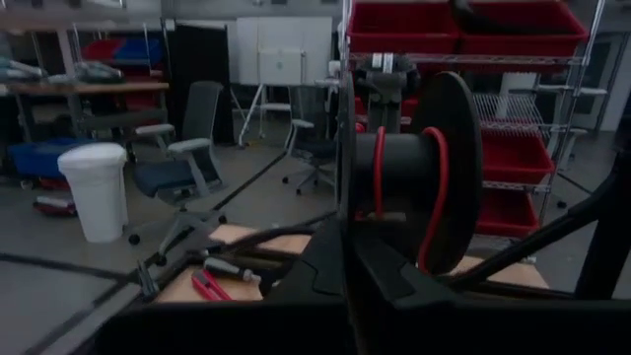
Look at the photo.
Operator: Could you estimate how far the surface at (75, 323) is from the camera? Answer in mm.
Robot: 1524
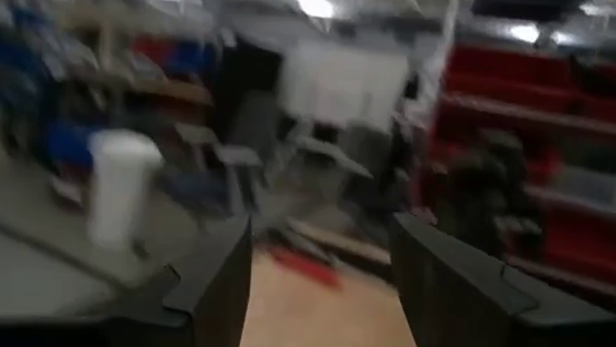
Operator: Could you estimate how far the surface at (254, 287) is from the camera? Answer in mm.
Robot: 634
